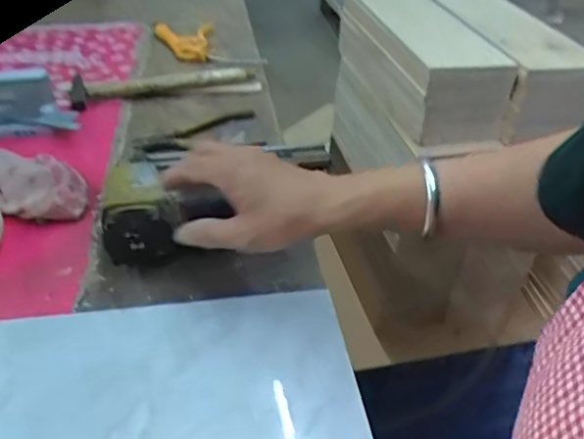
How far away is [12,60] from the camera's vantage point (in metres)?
0.821

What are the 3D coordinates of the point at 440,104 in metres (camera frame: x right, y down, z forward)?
(0.154, -0.119, 0.568)

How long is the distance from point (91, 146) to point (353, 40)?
0.397 metres

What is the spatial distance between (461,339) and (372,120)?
0.392m

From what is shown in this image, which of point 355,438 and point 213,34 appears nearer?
point 355,438

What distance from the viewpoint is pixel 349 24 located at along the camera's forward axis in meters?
0.770

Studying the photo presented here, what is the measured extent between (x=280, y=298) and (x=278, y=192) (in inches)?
4.42

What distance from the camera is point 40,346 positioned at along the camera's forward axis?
0.402m

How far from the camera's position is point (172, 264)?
484 millimetres

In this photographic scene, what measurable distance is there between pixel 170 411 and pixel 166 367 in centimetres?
3.7

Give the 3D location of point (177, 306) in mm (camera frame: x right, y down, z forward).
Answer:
(-92, 70, 441)

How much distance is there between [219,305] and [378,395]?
19.69 inches

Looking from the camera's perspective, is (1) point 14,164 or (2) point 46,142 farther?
(2) point 46,142

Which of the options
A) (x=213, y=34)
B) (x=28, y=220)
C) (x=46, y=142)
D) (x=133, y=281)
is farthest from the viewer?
(x=213, y=34)

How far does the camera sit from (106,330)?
419 mm

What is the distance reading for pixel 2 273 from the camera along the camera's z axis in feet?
1.590

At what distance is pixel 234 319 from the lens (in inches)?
17.29

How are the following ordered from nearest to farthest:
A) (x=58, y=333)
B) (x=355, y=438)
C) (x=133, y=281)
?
(x=355, y=438) < (x=58, y=333) < (x=133, y=281)

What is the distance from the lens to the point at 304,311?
443 mm

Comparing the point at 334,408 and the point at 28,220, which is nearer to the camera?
the point at 334,408

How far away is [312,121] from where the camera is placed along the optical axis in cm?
142.9

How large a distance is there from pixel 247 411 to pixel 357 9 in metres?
0.575

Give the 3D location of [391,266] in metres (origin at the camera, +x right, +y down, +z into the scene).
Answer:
(0.130, 0.061, 0.716)
